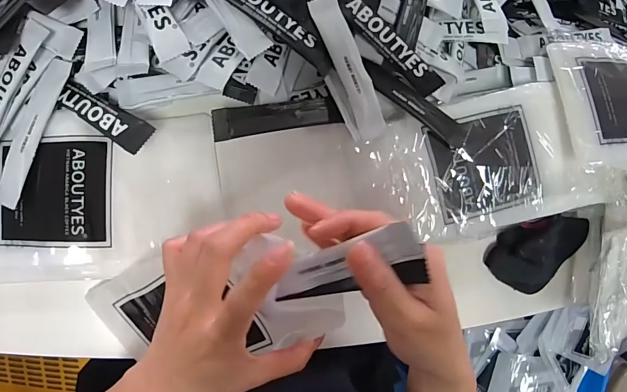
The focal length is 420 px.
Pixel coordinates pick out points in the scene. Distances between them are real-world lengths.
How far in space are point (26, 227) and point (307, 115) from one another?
242mm

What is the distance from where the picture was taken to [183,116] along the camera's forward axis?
31.6 centimetres

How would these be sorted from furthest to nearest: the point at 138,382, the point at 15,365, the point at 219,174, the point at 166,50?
the point at 15,365, the point at 219,174, the point at 166,50, the point at 138,382

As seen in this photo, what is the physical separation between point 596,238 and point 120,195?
480 millimetres

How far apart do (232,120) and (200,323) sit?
0.502ft

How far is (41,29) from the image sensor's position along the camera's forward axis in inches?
9.59

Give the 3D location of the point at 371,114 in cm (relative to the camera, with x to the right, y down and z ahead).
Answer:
(4.7, -6.5, 32.9)

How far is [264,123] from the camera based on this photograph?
12.31 inches

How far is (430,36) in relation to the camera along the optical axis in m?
0.33

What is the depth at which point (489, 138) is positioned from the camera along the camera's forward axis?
34.2 cm

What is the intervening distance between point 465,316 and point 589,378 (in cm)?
49.9

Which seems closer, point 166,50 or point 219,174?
point 166,50

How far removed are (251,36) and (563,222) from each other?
1.148ft

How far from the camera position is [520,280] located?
0.38m

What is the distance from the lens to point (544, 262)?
376 mm

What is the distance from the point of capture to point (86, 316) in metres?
0.30

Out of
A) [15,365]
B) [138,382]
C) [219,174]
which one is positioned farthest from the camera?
[15,365]

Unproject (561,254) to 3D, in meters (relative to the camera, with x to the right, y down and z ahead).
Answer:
(0.273, 0.058, 0.395)

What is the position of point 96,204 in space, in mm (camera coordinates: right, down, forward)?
(-162, 5, 284)

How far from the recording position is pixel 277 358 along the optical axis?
252mm

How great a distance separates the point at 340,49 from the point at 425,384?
0.25m

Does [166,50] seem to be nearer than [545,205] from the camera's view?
Yes

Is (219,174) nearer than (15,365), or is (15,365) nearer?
(219,174)
